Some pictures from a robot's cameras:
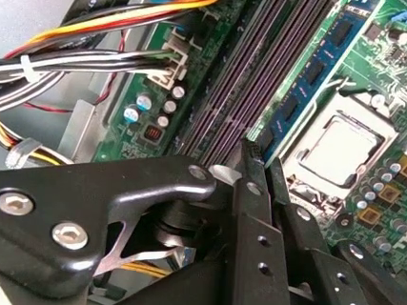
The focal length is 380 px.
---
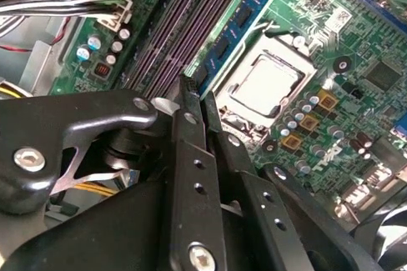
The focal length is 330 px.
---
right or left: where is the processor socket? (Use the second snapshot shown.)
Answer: right
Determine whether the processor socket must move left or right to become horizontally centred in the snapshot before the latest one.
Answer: left
